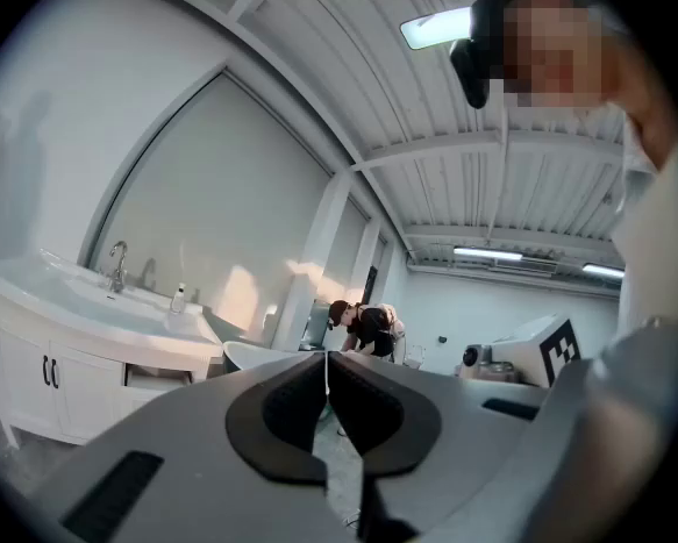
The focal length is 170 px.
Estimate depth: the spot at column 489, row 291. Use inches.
121.5 inches
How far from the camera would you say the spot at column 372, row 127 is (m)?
1.451 metres
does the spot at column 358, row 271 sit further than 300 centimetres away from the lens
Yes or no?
no
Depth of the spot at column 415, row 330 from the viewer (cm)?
349.5 centimetres
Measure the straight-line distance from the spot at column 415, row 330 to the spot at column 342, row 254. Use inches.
100.2 inches
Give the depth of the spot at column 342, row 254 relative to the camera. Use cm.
217.2 centimetres
